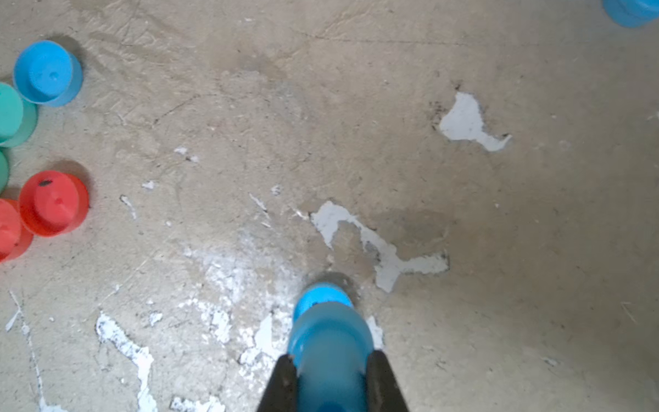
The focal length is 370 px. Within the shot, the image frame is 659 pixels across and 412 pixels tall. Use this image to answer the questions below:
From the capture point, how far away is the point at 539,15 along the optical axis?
16.2cm

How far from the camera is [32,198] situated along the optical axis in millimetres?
163

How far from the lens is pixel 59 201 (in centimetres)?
16.4

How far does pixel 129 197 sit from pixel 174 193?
20mm

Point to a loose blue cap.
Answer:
(323, 294)

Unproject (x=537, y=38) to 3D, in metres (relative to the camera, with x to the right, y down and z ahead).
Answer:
(0.095, -0.071, 0.163)

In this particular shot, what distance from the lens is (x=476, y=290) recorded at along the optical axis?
0.545 ft

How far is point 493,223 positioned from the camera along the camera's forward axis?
16.5 cm

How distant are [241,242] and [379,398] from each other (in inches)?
3.94

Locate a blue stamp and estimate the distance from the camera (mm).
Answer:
(329, 383), 89 mm

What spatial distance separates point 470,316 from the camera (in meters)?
0.17

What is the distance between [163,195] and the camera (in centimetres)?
16.5

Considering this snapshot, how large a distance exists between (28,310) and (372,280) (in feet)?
0.50

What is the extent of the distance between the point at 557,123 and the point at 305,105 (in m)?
0.11

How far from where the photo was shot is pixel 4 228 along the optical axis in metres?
0.16

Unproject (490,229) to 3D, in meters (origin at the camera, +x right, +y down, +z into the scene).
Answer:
(0.071, 0.009, 0.165)
